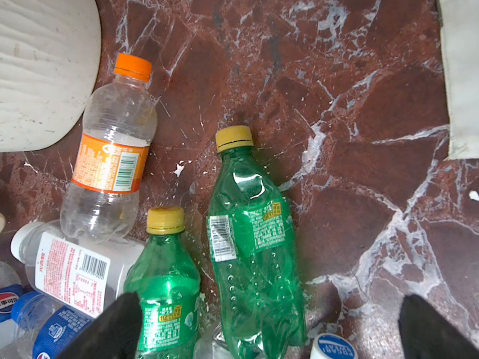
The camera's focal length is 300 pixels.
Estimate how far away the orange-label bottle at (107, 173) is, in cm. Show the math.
Physical size ≈ 4.0 cm
Edges: (104, 191), (114, 143)
Size in the image = √((114 - 104)² + (191 - 143)²) = 49 px
Depth = focal length × physical size / size in the image = 300 × 4.0 / 49 = 24.5 cm
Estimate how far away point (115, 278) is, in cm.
25.9
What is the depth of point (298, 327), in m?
0.225
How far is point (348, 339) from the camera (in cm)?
23.1
